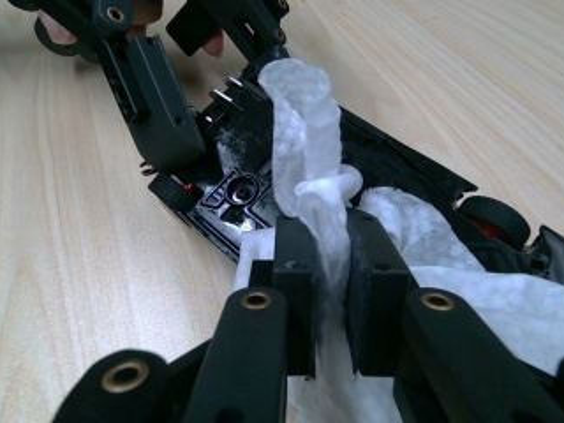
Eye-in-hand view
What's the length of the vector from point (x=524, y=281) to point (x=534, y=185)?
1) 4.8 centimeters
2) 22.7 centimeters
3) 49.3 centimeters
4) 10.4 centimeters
4
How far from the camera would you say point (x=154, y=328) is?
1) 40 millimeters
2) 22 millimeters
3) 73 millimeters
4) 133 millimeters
4
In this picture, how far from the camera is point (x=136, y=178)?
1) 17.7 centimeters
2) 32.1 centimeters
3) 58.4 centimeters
1
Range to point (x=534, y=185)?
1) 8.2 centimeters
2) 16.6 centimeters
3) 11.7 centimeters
2
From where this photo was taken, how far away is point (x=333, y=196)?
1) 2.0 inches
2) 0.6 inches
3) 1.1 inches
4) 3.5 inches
4
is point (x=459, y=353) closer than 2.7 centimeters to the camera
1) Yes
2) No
2
